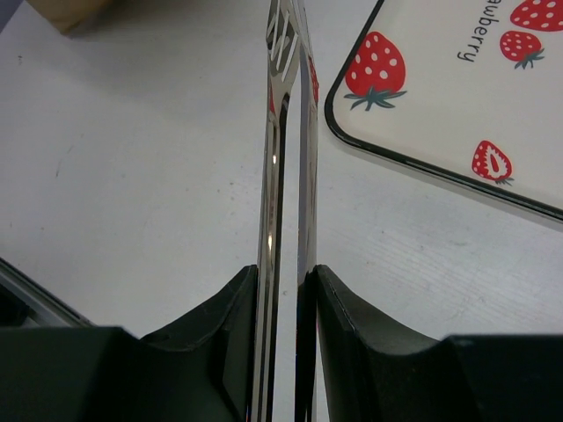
### Between the spot at x=301, y=141 and the spot at x=135, y=375, which is nearer the lens?
The spot at x=135, y=375.

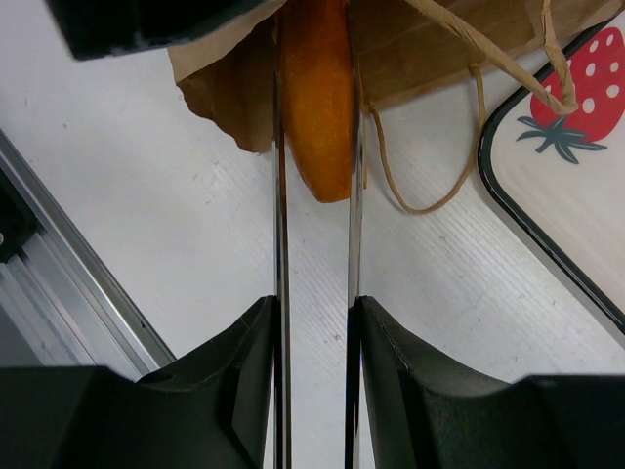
### Between the spot at x=36, y=63 and the spot at x=260, y=204, which is nearer the lens?
The spot at x=260, y=204.

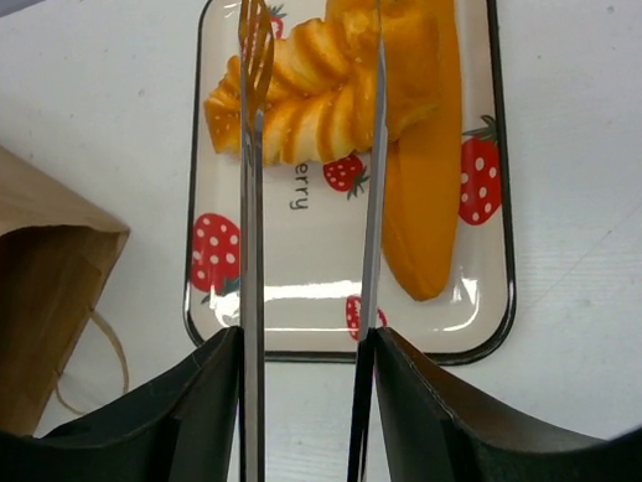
### Between the spot at x=399, y=27 and the spot at x=275, y=201, which is nearer the lens?
The spot at x=399, y=27.

